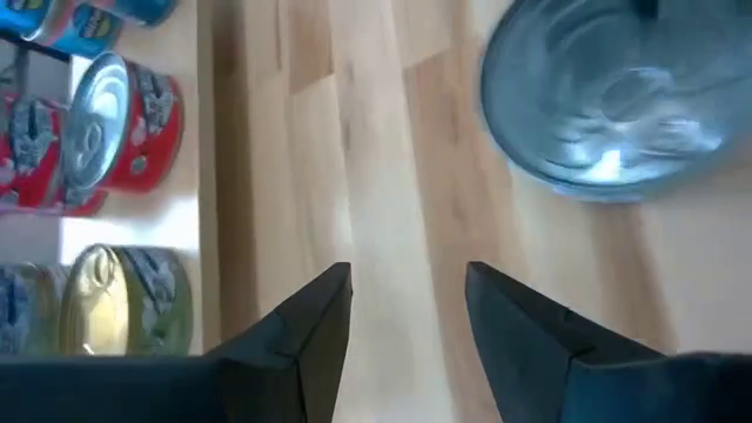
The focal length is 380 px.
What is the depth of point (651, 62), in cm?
13.2
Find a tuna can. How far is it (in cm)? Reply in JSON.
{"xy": [29, 282], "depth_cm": 24.0}
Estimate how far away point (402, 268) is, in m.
0.192
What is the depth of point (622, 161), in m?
0.133
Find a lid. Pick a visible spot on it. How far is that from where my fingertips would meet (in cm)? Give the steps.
Where the fingertips would meet: at (413, 281), depth ≈ 11.0 cm
Lid: at (98, 113), depth ≈ 23.1 cm
Forward = object depth − fingertip depth = 23.1 − 11.0 = 12.1 cm
Right of the fingertips ≈ -18.2 cm
Down from the fingertips ≈ -8.2 cm
Total distance = √(forward² + right² + down²) = √(12.1² + (-18.2)² + (-8.2)²) = 23.3 cm
